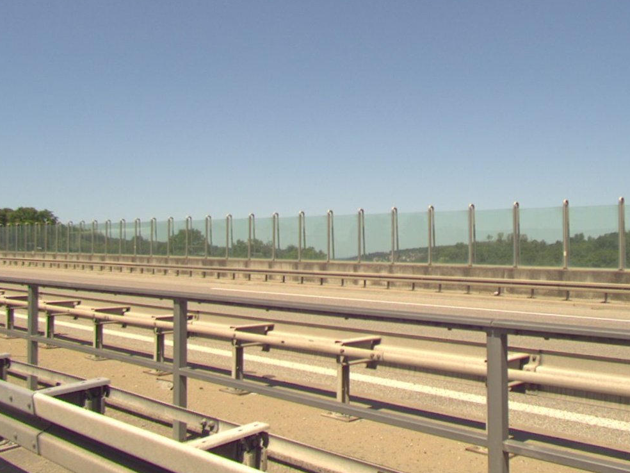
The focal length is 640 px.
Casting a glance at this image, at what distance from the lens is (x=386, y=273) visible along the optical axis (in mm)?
28858

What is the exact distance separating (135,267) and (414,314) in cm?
2832

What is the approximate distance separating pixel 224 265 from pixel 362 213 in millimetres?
10511

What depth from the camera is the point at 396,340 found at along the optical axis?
432 inches

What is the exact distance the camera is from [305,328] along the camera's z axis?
12.7 m

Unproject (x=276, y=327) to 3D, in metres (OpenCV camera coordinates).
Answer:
(-0.78, 1.80, 13.09)

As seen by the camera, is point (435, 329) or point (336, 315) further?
point (336, 315)

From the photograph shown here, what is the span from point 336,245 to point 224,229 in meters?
8.38

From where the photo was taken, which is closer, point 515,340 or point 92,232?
point 515,340

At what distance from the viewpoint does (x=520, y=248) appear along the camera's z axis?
961 inches

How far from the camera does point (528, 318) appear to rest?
16.5m

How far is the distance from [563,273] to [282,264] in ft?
49.3

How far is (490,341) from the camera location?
11.4 meters

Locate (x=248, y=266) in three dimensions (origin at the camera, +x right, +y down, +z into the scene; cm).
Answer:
(-366, 163, 3549)

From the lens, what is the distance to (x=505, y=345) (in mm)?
10712

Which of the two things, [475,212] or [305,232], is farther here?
[305,232]

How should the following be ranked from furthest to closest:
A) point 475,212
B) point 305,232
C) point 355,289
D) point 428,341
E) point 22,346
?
point 305,232 → point 355,289 → point 475,212 → point 428,341 → point 22,346

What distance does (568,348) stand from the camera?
10.3 m

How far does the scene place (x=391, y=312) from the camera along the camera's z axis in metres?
17.5

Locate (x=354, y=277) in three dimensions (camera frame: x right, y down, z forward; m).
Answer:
(1.78, 1.76, 28.58)

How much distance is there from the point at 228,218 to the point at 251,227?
2.00 meters

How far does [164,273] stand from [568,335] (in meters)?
32.2

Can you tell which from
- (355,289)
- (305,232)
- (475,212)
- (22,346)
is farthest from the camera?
(305,232)
